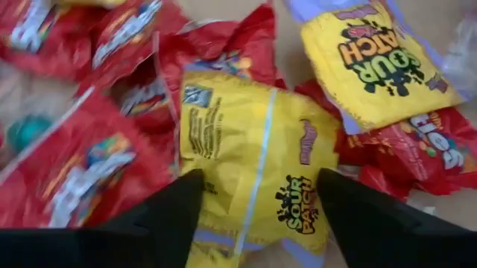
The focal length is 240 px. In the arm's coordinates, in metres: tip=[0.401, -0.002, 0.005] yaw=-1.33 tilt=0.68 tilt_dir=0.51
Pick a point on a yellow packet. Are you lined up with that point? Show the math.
Yellow packet: at (257, 167)
Spot straight below the gripper: (263, 175)
Error right in the picture: about 0.000 m
Error up in the picture: about 0.001 m
Picture right, in the arm's axes = (cos(yaw), sin(yaw)) = (cos(-1.33), sin(-1.33)) = (0.238, -0.971)
Picture up, in the arm's axes = (-sin(yaw), cos(yaw)) = (0.971, 0.238)
Move = error right * picture right + error up * picture up = 0.000 * (0.238, -0.971) + 0.001 * (0.971, 0.238) = (0.001, 0.000) m
Goal = tip + move = (0.401, -0.002) + (0.001, 0.000) = (0.402, -0.002) m
Distance to move = sqrt(0.001^2 + 0.000^2) = 0.001 m
Lined up (within 0.02 m)? 0.001 < 0.02, so yes
